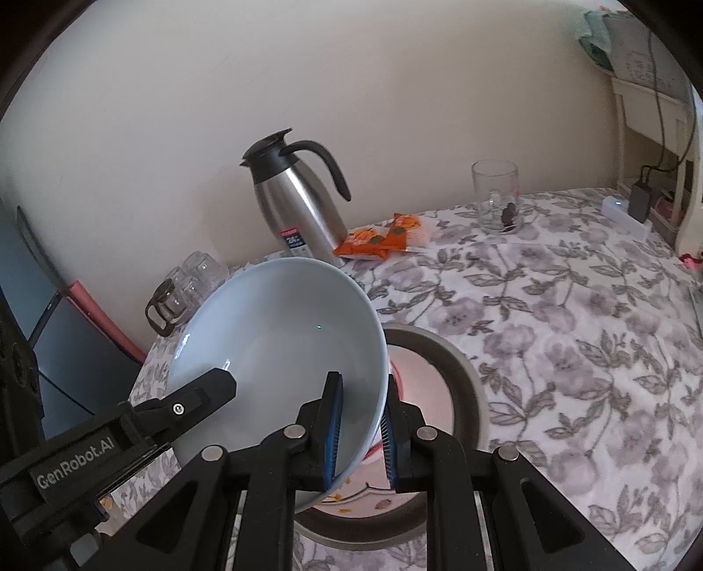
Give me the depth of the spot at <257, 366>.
0.145 m.
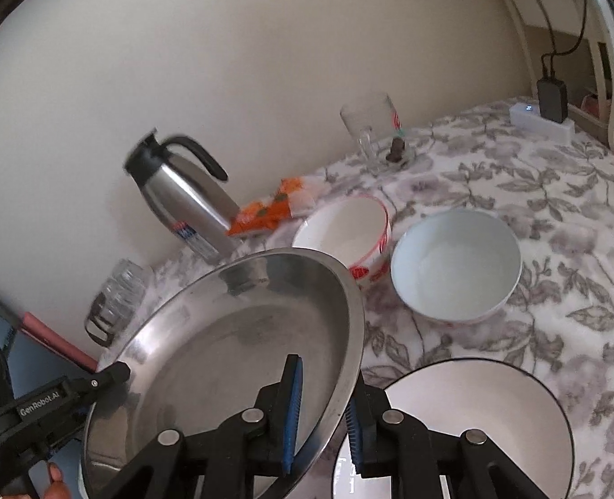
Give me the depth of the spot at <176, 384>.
0.177 m.
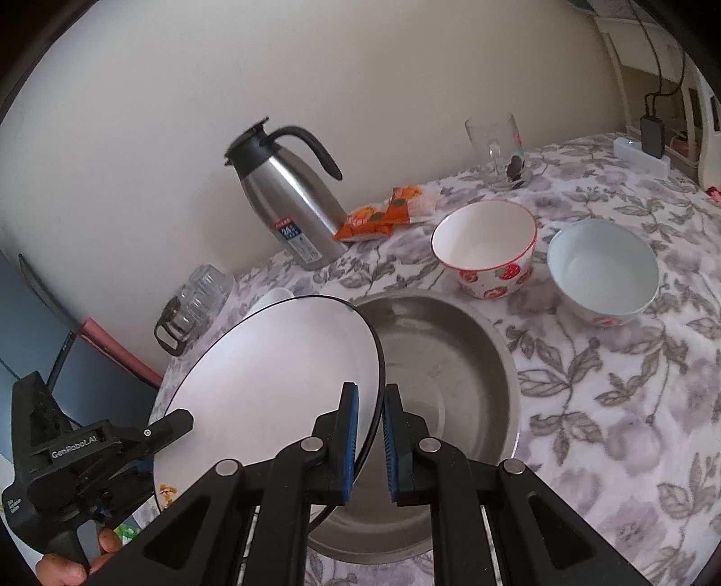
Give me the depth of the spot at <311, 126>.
0.440 m.
